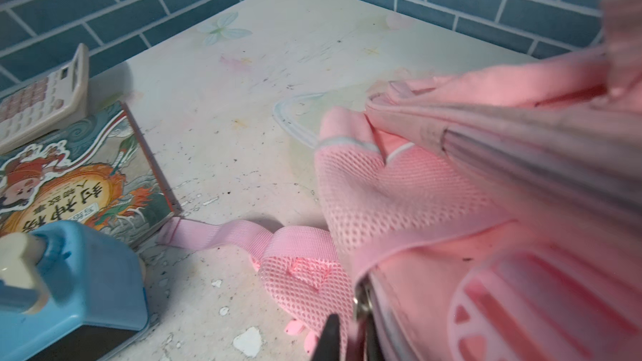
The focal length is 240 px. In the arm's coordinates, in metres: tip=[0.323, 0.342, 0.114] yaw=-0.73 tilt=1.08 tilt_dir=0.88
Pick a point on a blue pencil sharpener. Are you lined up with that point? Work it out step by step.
Blue pencil sharpener: at (72, 292)
Spot straight below the gripper: (356, 346)
Offset right in the image ≈ -0.169 m
Offset up in the image ≈ 0.024 m
Image right, in the arm's axes = (cos(yaw), sin(yaw)) = (cos(-0.73), sin(-0.73)) = (0.745, -0.667)
Image up, in the arm's axes = (-sin(yaw), cos(yaw)) = (0.667, 0.745)
Move = offset right × image right + offset up × image up = -0.169 × (0.745, -0.667) + 0.024 × (0.667, 0.745) = (-0.110, 0.131) m
Goal = tip + move = (0.323, 0.342) + (-0.110, 0.131) = (0.213, 0.473) m
Distance to move = √((-0.110)² + 0.131²) = 0.171 m
Lined up (within 0.02 m)? 0.171 ≥ 0.02, so no
